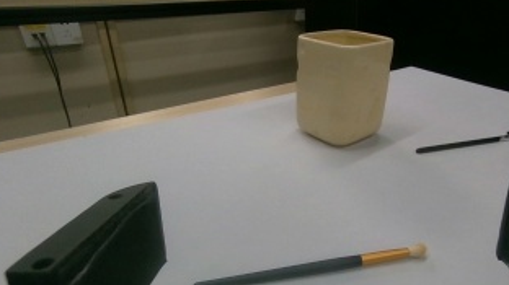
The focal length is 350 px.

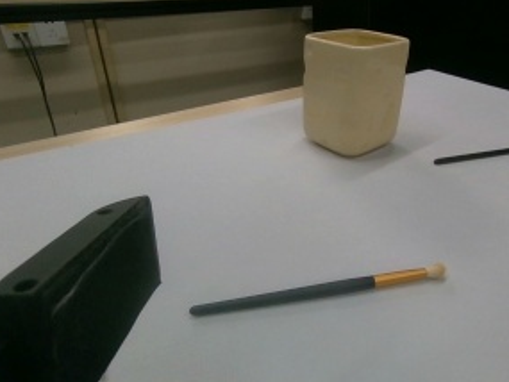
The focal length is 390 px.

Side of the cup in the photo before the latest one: right.
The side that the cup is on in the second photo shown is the right.
